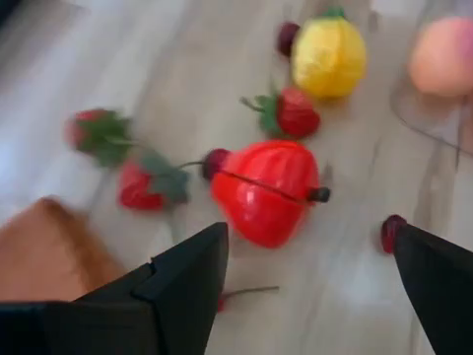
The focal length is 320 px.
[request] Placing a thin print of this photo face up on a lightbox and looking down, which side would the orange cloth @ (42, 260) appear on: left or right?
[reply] left
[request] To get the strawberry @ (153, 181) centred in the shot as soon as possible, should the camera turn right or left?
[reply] left
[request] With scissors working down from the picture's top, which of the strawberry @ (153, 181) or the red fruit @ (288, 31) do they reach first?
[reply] the red fruit
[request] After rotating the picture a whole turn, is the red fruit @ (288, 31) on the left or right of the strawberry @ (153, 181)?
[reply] right
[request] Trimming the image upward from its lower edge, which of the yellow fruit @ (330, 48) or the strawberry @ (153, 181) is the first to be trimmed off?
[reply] the strawberry
